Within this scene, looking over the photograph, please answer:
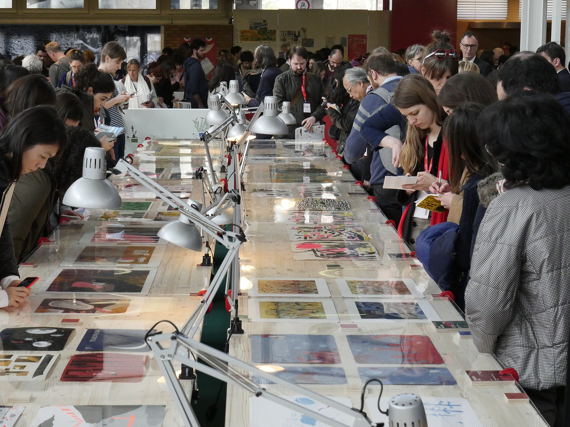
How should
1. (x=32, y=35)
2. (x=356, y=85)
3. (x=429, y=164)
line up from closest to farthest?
1. (x=429, y=164)
2. (x=356, y=85)
3. (x=32, y=35)

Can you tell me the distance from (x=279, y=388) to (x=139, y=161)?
14.9ft

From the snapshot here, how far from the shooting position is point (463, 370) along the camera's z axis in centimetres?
225

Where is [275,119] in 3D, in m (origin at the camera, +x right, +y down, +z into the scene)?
(-0.04, -0.46, 3.69)

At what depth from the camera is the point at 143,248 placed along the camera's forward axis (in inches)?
142

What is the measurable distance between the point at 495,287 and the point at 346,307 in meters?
0.75

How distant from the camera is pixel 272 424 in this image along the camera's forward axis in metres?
1.91

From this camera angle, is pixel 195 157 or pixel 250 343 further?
pixel 195 157

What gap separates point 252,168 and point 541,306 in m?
3.92

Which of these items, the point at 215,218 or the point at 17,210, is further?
the point at 17,210

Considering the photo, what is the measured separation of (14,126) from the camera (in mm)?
2520

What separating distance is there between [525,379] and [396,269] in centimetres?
110

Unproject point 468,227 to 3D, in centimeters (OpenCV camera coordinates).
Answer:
(66, 5, 280)

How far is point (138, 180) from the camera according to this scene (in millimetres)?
1918

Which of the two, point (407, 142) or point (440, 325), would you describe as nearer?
point (440, 325)

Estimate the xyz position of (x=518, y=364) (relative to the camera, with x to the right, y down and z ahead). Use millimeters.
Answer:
(673, 438, 2243)

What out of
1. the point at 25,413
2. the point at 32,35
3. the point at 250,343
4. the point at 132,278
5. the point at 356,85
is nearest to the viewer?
the point at 25,413

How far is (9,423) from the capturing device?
1866 mm

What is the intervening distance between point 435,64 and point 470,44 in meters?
2.17

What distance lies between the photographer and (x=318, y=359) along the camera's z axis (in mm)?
2311

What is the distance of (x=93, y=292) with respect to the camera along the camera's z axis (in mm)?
2928

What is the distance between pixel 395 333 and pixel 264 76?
5.82 metres

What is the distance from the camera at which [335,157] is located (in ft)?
21.3
